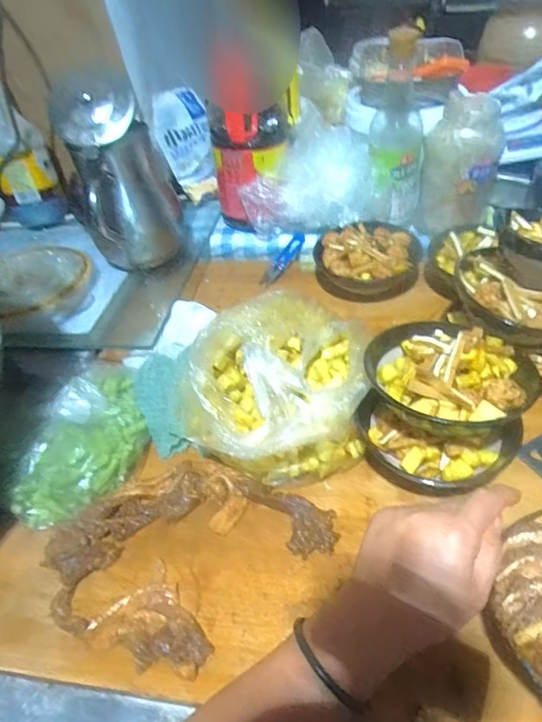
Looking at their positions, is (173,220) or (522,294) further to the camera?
(173,220)

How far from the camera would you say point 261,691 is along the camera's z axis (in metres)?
0.266

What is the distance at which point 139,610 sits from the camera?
0.352m

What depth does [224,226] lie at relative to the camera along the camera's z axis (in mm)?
721

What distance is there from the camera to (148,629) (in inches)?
13.47

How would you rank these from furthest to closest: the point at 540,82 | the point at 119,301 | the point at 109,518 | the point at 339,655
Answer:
the point at 540,82, the point at 119,301, the point at 109,518, the point at 339,655

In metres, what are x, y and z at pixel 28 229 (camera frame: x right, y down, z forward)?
(-0.363, -0.196, 0.711)

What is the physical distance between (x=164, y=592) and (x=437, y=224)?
564 millimetres

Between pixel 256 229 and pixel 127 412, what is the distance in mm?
346

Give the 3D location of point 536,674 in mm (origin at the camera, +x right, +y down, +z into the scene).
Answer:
(144, 171, 258)

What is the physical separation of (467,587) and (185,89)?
2.627 feet

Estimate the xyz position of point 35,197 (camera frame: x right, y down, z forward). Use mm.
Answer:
(-346, -240, 695)

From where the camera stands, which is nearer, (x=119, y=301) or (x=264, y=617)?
(x=264, y=617)

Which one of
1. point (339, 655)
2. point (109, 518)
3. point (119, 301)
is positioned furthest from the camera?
point (119, 301)

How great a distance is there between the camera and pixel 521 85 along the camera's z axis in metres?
0.687

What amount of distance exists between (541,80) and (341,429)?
63.2 cm

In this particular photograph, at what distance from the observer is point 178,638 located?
1.095 ft

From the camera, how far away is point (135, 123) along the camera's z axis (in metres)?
0.559

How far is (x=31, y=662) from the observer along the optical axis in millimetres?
339

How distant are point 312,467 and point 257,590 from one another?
0.107 meters

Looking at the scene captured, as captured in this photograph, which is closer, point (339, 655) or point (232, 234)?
point (339, 655)

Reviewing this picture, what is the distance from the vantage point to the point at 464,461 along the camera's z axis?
0.380m

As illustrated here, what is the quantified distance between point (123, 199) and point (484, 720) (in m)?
0.596
